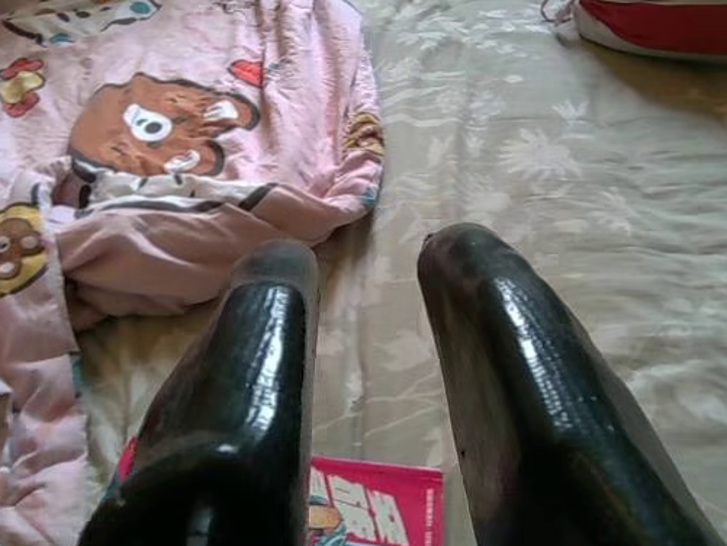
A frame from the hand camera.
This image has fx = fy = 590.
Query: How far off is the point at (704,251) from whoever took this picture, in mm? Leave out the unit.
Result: 465
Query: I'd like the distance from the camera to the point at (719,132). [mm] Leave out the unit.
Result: 574
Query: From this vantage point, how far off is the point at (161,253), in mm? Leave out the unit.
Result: 398
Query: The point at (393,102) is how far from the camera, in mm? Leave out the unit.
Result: 627
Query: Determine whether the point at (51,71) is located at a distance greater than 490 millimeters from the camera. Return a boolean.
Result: true
